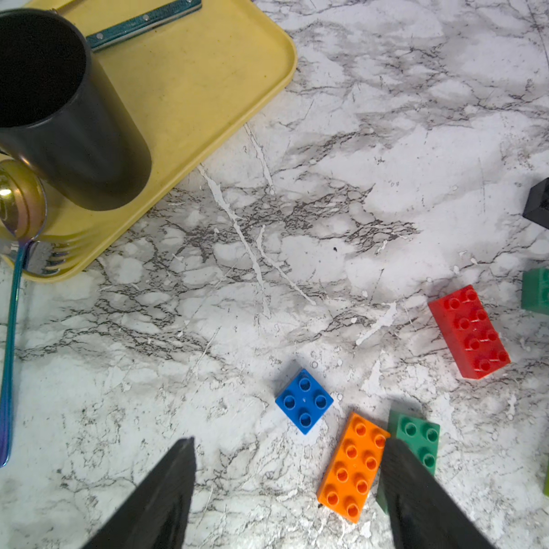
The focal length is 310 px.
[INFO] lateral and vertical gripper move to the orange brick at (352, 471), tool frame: 1.9 inches to the right / 5.0 inches down
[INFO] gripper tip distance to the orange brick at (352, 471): 6.1 inches
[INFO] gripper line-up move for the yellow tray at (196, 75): 3.1 inches to the left / 4.6 inches up
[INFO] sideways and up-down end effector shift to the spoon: 7.5 inches to the left / 1.8 inches up
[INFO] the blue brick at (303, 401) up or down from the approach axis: down
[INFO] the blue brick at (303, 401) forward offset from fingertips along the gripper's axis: 3.8 inches
